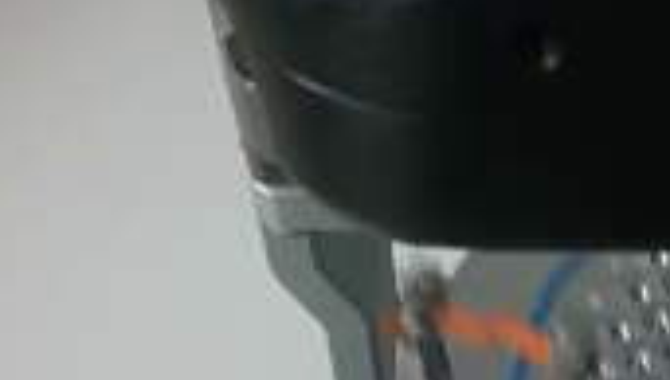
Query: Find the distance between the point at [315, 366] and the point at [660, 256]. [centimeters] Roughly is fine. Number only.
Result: 13
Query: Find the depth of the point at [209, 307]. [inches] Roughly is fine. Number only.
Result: 17
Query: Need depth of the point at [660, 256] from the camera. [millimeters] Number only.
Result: 416
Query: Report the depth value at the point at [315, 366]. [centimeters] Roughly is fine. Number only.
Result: 41
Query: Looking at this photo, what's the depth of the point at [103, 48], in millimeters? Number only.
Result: 546
